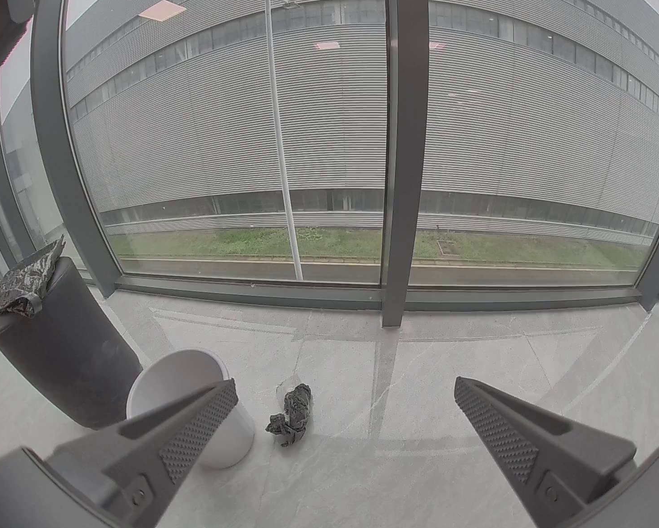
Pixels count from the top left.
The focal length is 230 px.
<question>Please compare the spot at pixel (361, 440) and the spot at pixel (475, 182) and say which is nearer to the camera.</question>
<answer>The spot at pixel (361, 440) is closest.</answer>
<question>Camera-to-spot at pixel (249, 84) range?</question>
<answer>The spot at pixel (249, 84) sits about 55.6 centimeters away.</answer>
<question>How far from the camera would you say the spot at pixel (376, 69) is?</question>
<answer>Maybe 50.1 centimeters.</answer>
<question>quick q: the spot at pixel (486, 192) under 30 centimeters from the cam? Return a boolean.</question>
<answer>false</answer>
<question>the spot at pixel (302, 419) vs the spot at pixel (363, 323), which is further away</question>
<answer>I think the spot at pixel (363, 323).</answer>
